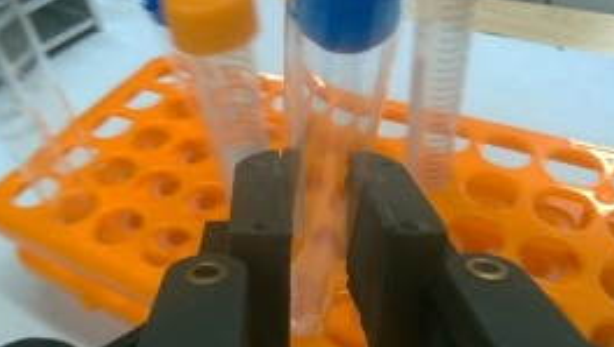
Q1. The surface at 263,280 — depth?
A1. roughly 0.078 m

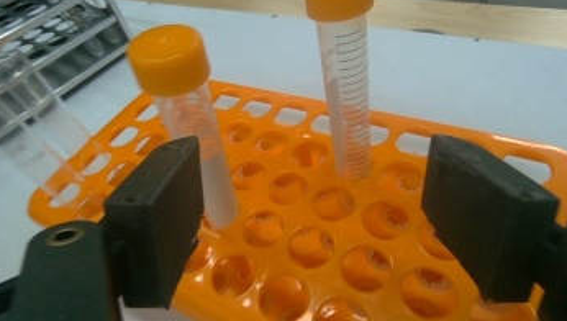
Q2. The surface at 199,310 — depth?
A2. roughly 0.134 m

